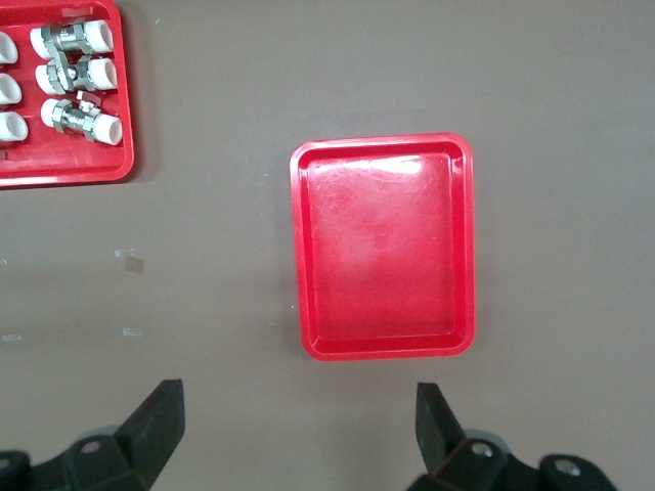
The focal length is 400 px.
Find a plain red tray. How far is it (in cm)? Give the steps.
Position in the image: (383, 205)
Edge pixels: (380, 137), (391, 357)
Size in pixels = sqrt((391 - 380)^2 + (357 - 137)^2) = 220 px
Physical size ≈ 32.9 cm
Distance from the camera = focal length * physical size / size in pixels = 400 * 32.9 / 220 = 59.8 cm
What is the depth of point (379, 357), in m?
0.607
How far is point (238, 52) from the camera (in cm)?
58.8
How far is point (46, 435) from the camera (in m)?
0.673
